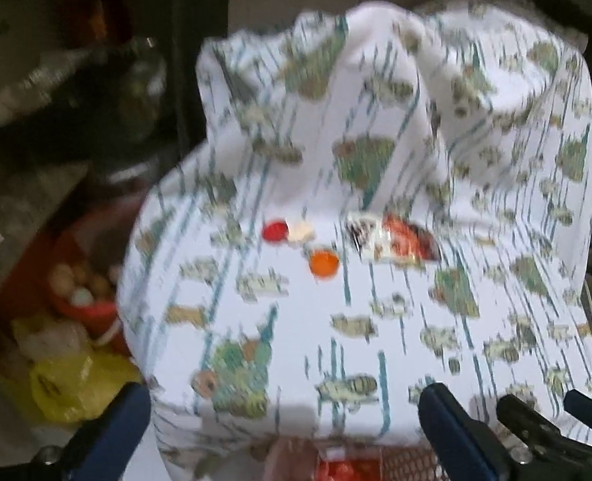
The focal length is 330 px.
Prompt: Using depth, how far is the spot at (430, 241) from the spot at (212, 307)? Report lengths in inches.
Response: Just about 10.6 inches.

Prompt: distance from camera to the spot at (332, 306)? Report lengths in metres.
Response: It's 0.312 metres away.

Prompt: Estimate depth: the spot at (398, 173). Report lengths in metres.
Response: It's roughly 0.379 metres from the lens.

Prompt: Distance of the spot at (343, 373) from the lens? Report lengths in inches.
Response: About 10.2 inches.

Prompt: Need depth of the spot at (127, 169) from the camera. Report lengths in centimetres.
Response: It's roughly 52.0 centimetres from the lens.

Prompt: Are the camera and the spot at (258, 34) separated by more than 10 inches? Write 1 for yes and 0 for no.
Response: 1

